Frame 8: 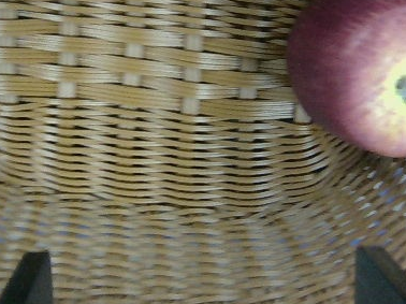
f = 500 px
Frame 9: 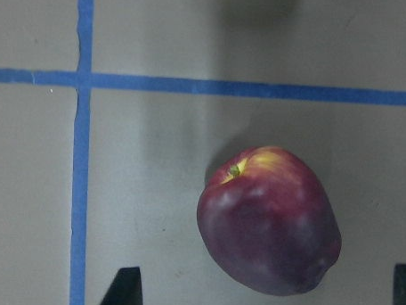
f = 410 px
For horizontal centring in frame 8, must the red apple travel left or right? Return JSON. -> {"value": "left"}
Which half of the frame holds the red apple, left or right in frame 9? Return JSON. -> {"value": "right"}
